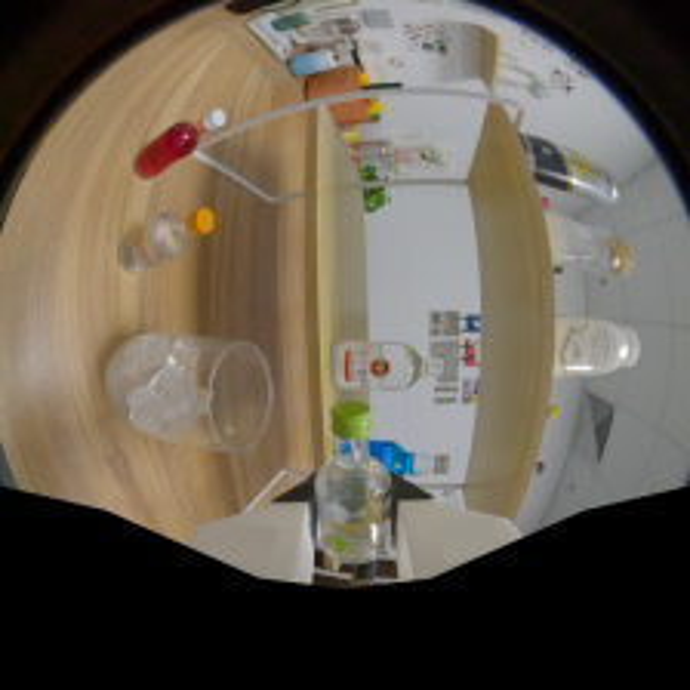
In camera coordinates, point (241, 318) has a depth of 0.344 m.
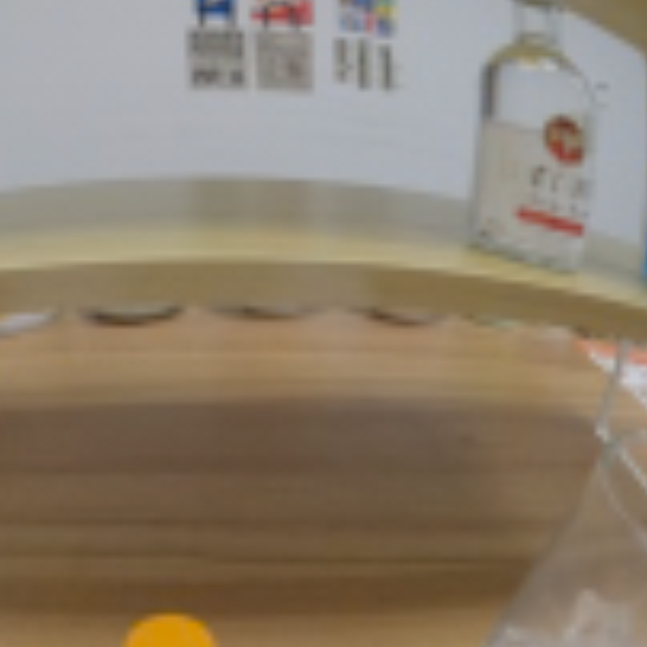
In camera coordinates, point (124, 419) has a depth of 0.350 m.
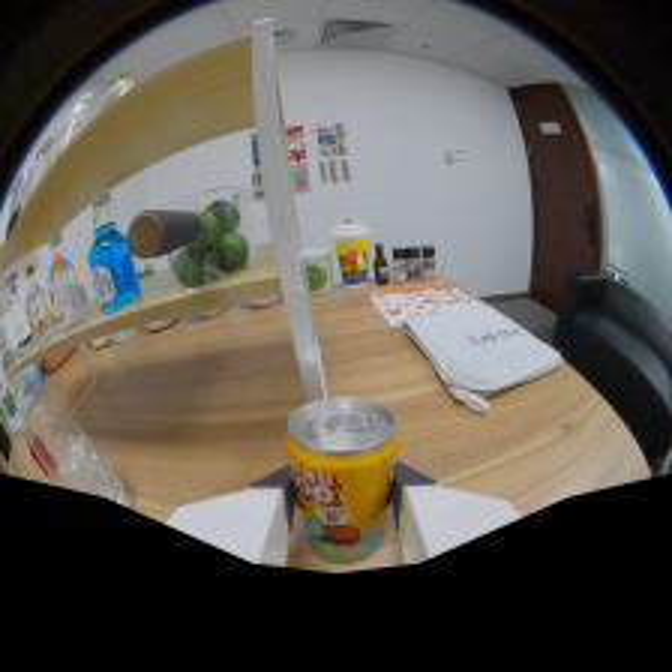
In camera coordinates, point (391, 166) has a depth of 1.642 m.
